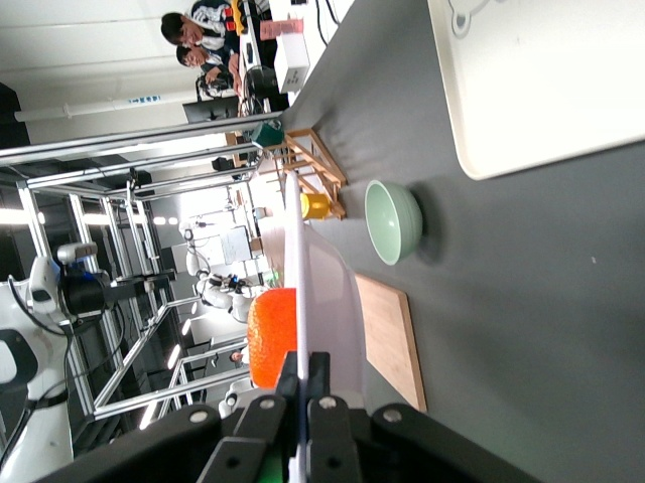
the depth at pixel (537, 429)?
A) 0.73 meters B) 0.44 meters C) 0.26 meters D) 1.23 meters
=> B
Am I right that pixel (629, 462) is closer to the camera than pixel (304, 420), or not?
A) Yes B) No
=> B
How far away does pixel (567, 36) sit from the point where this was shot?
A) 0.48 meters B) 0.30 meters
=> B
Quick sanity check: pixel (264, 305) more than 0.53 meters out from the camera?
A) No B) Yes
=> A
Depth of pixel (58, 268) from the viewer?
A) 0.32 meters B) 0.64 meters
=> B
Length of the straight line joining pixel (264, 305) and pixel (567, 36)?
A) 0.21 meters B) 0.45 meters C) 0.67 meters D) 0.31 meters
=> D
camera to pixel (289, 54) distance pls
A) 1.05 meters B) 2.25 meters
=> A
